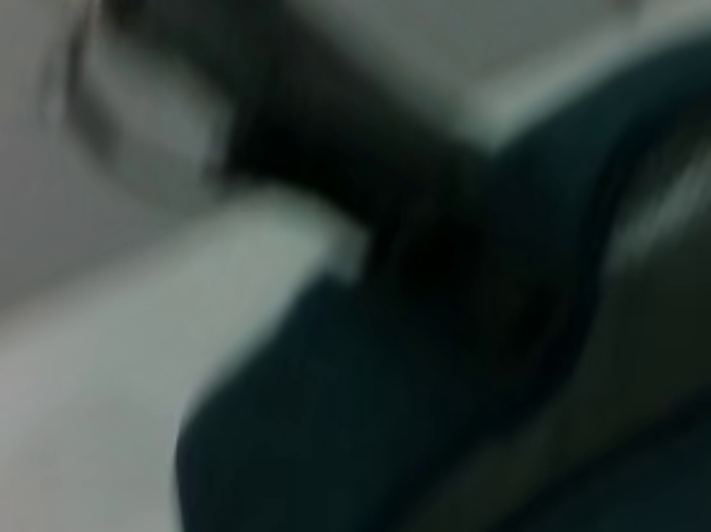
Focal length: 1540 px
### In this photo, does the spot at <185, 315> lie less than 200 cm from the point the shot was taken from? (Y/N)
Y.

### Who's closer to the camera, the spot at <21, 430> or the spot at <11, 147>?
spot at <21, 430>

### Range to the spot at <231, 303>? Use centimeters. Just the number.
77.7

